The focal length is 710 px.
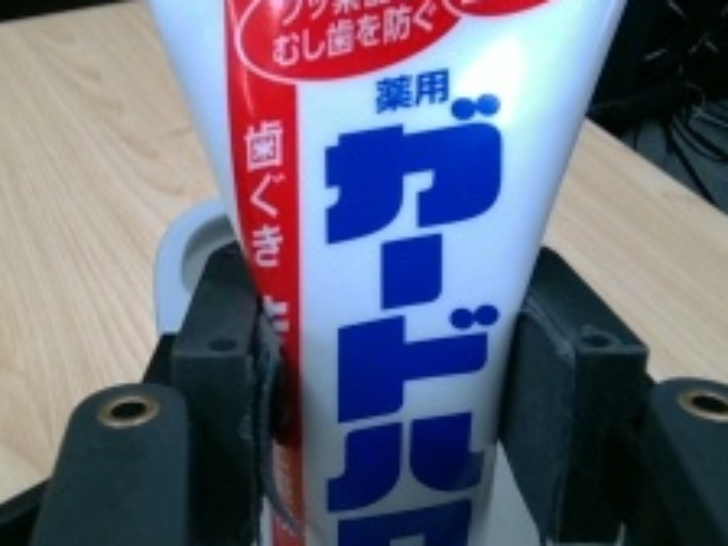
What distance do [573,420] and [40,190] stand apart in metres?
0.31

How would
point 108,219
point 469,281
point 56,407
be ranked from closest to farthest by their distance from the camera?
point 469,281, point 56,407, point 108,219

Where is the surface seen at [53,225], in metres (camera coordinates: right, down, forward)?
(-0.140, -0.021, 0.310)

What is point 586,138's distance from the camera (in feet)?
1.37

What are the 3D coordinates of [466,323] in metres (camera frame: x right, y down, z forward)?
(0.011, 0.006, 0.082)

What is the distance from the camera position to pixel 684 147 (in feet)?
5.53

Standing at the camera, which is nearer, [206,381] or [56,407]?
[206,381]

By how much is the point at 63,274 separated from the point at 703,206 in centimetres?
32.3

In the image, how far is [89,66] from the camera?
405 millimetres

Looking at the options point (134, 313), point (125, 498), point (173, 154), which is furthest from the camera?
point (173, 154)

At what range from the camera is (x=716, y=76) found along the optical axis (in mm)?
1803

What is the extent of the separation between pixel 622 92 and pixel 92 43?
4.736 feet

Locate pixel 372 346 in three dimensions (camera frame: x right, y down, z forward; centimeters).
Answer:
(0.1, 0.8, 8.1)

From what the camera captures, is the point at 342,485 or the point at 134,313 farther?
the point at 134,313

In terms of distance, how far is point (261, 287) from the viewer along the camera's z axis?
0.260 ft

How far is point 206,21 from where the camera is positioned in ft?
0.22

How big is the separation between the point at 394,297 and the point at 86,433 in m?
0.04

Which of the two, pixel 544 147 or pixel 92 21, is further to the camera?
pixel 92 21

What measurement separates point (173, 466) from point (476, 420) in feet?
0.13

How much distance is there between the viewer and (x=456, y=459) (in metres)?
0.09

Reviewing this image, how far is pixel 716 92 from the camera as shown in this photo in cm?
185.4

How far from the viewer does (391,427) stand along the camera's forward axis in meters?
0.09
